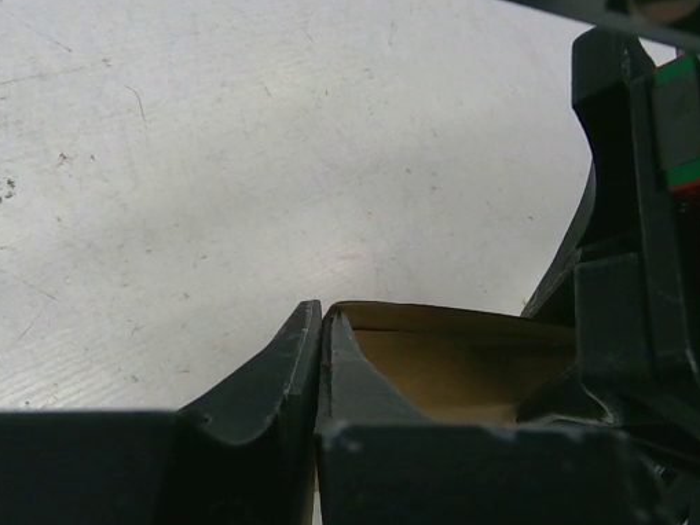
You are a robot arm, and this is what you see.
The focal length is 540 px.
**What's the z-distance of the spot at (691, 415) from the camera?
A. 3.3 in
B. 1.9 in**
A. 3.3 in

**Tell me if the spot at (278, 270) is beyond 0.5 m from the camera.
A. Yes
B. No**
B. No

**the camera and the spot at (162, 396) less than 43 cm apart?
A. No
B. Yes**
B. Yes

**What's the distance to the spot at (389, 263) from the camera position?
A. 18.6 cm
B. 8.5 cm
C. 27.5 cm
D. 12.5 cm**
C. 27.5 cm

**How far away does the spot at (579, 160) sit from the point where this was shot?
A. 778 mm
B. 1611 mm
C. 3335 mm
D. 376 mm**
D. 376 mm

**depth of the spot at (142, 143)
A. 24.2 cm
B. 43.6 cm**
A. 24.2 cm

